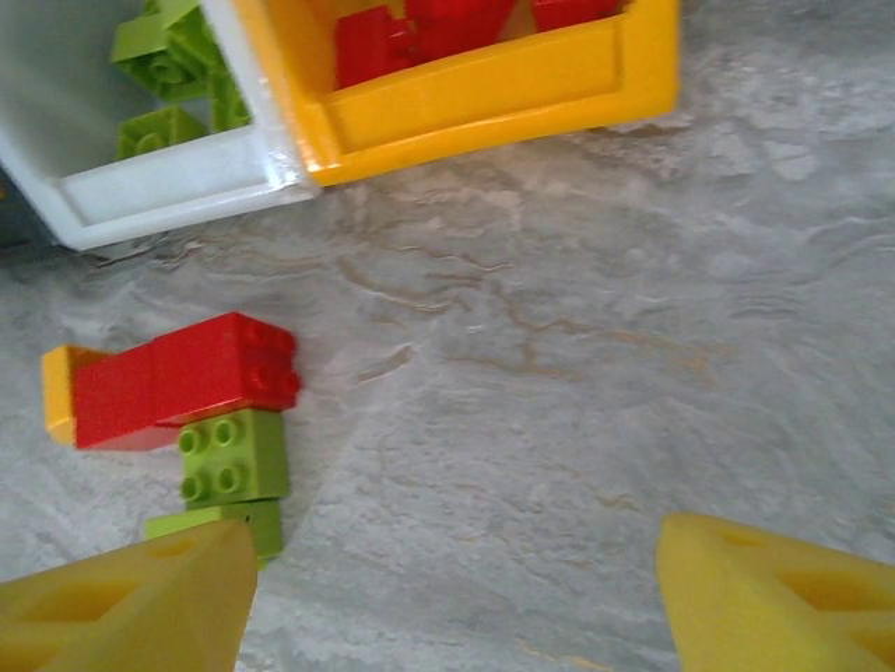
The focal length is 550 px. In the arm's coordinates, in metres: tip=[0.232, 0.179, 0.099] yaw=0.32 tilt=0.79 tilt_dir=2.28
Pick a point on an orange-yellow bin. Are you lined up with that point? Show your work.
Orange-yellow bin: pixel (597, 73)
Going straight down, the gripper lands at: (553, 516)
Gap right in the image: about 0.029 m
Gap up in the image: about 0.122 m
Image right, in the arm's axes = (cos(yaw), sin(yaw)) = (cos(0.32), sin(0.32)) = (0.949, 0.315)
Image up, in the arm's axes = (-sin(yaw), cos(yaw)) = (-0.315, 0.949)
Move = gap right * image right + gap up * image up = 0.029 * (0.949, 0.315) + 0.122 * (-0.315, 0.949) = (-0.011, 0.125) m
New position = tip + move = (0.232, 0.179) + (-0.011, 0.125) = (0.221, 0.304) m
Distance to move = sqrt((-0.011)^2 + 0.125^2) = 0.125 m
Lined up (within 0.02 m)? 0.125 >= 0.02, so no
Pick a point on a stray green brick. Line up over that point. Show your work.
Stray green brick: pixel (234, 451)
Going straight down, the gripper lands at: (553, 516)
Gap right in the image: about -0.108 m
Gap up in the image: about 0.023 m
Image right, in the arm's axes = (cos(yaw), sin(yaw)) = (cos(0.32), sin(0.32)) = (0.949, 0.315)
Image up, in the arm's axes = (-sin(yaw), cos(yaw)) = (-0.315, 0.949)
Move = gap right * image right + gap up * image up = -0.108 * (0.949, 0.315) + 0.023 * (-0.315, 0.949) = (-0.110, -0.012) m
New position = tip + move = (0.232, 0.179) + (-0.110, -0.012) = (0.122, 0.167) m
Distance to move = sqrt((-0.110)^2 + (-0.012)^2) = 0.111 m
Lined up before moving (within 0.02 m)? 0.111 >= 0.02, so no
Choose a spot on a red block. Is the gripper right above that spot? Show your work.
Red block: pixel (228, 363)
Going straight down, the gripper lands at: (553, 516)
Gap right in the image: about -0.101 m
Gap up in the image: about 0.051 m
Image right, in the arm's axes = (cos(yaw), sin(yaw)) = (cos(0.32), sin(0.32)) = (0.949, 0.315)
Image up, in the arm's axes = (-sin(yaw), cos(yaw)) = (-0.315, 0.949)
Move = gap right * image right + gap up * image up = -0.101 * (0.949, 0.315) + 0.051 * (-0.315, 0.949) = (-0.112, 0.017) m
New position = tip + move = (0.232, 0.179) + (-0.112, 0.017) = (0.120, 0.196) m
Distance to move = sqrt((-0.112)^2 + 0.017^2) = 0.113 m
Lined up (within 0.02 m)? 0.113 >= 0.02, so no
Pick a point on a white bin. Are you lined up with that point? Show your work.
White bin: pixel (66, 98)
Going straight down, the gripper lands at: (553, 516)
Gap right in the image: about -0.181 m
Gap up in the image: about 0.169 m
Image right, in the arm's axes = (cos(yaw), sin(yaw)) = (cos(0.32), sin(0.32)) = (0.949, 0.315)
Image up, in the arm's axes = (-sin(yaw), cos(yaw)) = (-0.315, 0.949)
Move = gap right * image right + gap up * image up = -0.181 * (0.949, 0.315) + 0.169 * (-0.315, 0.949) = (-0.225, 0.103) m
New position = tip + move = (0.232, 0.179) + (-0.225, 0.103) = (0.007, 0.282) m
Distance to move = sqrt((-0.225)^2 + 0.103^2) = 0.247 m
Lined up (within 0.02 m)? 0.247 >= 0.02, so no
